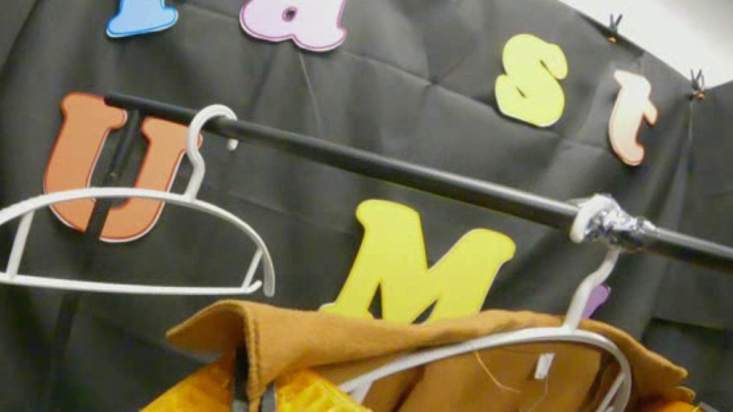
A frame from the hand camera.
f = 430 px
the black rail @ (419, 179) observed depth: 26.0 centimetres
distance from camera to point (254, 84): 74.5 centimetres
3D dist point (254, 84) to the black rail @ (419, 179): 59.3 centimetres
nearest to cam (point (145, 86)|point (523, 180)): point (145, 86)
